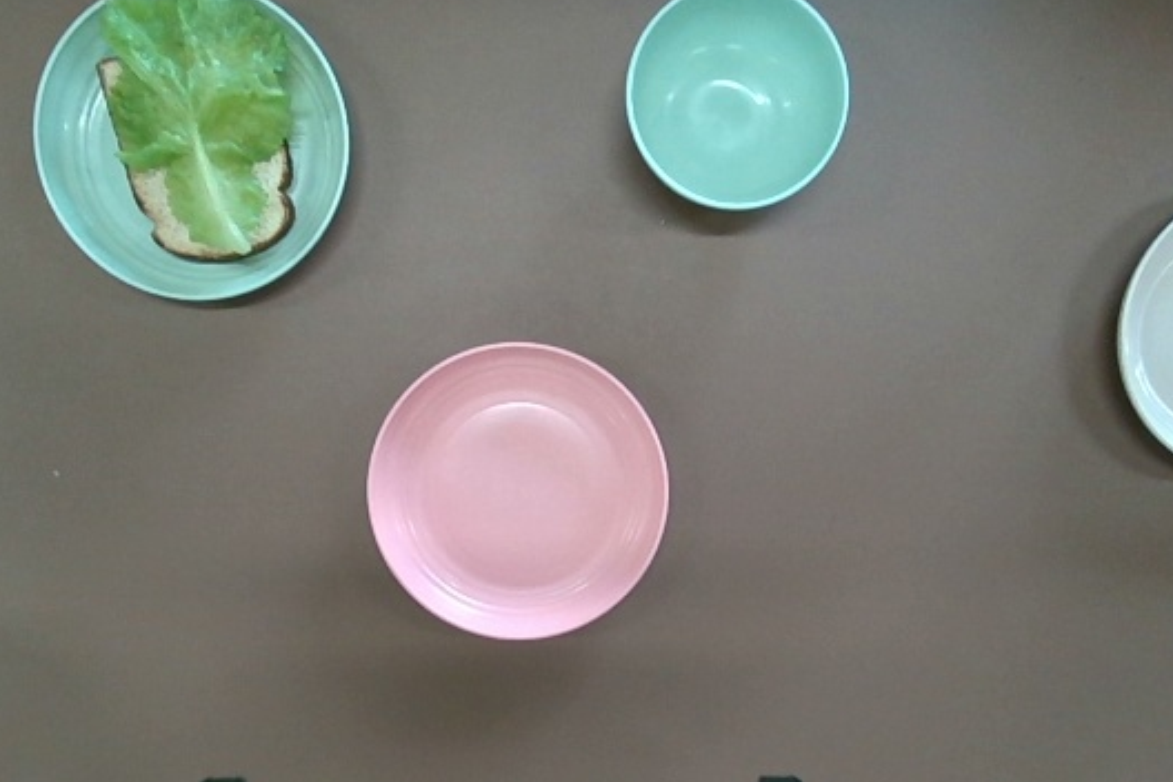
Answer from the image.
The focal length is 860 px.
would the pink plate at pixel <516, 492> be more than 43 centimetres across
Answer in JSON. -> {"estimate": false}
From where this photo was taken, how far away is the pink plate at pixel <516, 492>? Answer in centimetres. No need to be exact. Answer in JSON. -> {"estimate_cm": 59}
